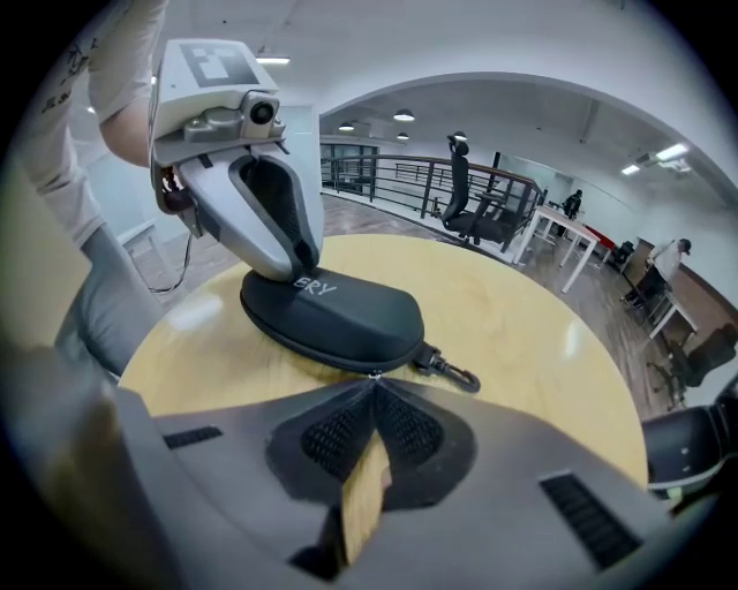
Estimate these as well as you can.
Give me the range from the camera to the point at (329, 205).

325.3 cm from the camera.

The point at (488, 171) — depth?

It's roughly 154.1 cm from the lens.

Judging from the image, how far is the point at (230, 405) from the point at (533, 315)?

Just about 34.0 cm.

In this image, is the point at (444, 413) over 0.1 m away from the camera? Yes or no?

No

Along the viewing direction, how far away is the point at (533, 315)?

It's roughly 18.4 cm from the lens.

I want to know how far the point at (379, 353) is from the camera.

Looks like 11.2 cm.

